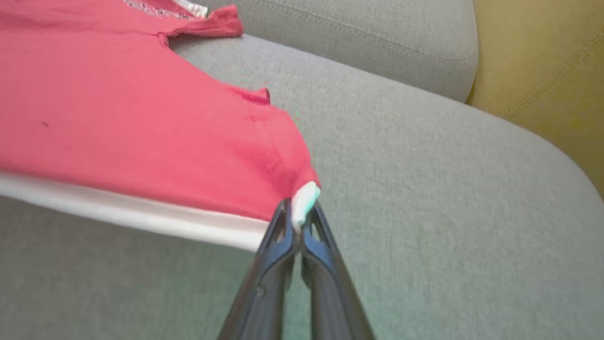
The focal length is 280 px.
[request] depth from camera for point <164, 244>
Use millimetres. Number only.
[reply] 145
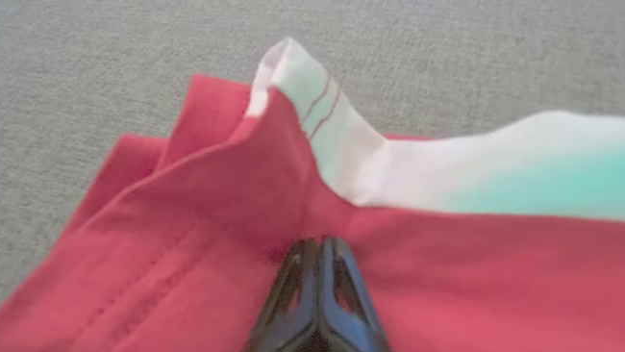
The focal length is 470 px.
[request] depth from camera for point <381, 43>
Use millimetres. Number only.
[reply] 176
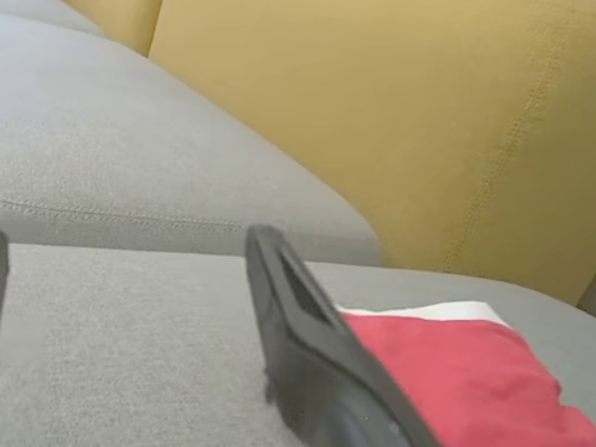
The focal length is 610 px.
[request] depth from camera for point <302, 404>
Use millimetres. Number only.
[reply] 83
